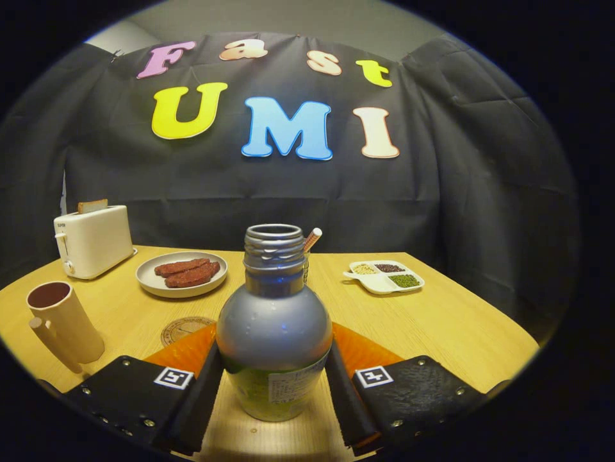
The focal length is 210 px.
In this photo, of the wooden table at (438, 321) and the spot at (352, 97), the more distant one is the spot at (352, 97).
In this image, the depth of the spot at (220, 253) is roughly 53.5 centimeters.
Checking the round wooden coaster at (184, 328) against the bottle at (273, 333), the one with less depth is the bottle.
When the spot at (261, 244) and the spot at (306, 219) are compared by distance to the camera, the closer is the spot at (261, 244).
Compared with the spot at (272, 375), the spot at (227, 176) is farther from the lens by 56.3 centimeters.
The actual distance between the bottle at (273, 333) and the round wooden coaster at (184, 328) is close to 21.5 centimeters.
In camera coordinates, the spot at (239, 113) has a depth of 61.4 centimeters.
